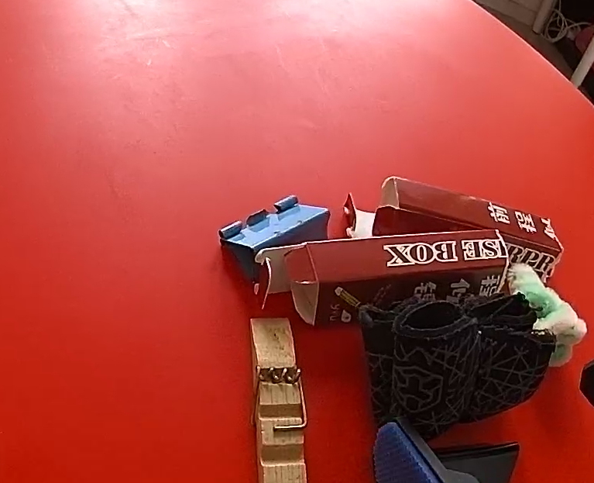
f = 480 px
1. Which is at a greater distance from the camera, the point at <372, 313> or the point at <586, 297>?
the point at <586, 297>
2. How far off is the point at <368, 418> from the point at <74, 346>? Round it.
9 cm
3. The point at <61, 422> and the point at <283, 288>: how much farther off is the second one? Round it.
3 cm
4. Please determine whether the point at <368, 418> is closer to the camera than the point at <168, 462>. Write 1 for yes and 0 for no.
0
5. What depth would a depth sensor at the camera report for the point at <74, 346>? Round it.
12 cm
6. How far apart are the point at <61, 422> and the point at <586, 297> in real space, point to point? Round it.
21 cm
